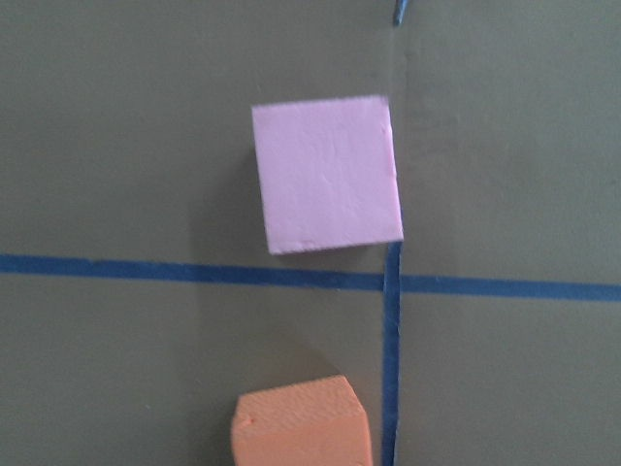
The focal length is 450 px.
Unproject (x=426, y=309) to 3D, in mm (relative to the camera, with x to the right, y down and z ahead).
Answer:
(63, 41, 246)

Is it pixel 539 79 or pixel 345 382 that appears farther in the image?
pixel 539 79

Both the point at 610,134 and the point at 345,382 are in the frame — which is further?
the point at 610,134

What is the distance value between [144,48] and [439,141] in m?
0.17

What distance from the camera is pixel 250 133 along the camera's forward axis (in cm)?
24.2

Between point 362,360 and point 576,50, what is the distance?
0.700 ft

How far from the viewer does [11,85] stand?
0.769 ft

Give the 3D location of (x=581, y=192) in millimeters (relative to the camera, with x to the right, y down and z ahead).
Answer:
(154, -24, 255)

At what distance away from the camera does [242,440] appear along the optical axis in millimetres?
195

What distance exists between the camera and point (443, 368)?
0.807 ft

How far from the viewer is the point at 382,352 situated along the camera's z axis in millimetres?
244

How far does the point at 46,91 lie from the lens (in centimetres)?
23.6

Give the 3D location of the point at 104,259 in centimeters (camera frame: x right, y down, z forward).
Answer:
(-10.8, 1.3, 23.6)

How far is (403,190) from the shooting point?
0.25 metres

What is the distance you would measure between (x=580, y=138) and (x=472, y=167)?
2.61 inches

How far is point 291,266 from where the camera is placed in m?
0.24

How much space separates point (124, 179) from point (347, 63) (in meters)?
0.14

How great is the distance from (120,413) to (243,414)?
0.07 m

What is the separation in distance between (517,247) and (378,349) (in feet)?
0.32

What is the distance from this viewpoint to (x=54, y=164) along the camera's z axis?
235 millimetres
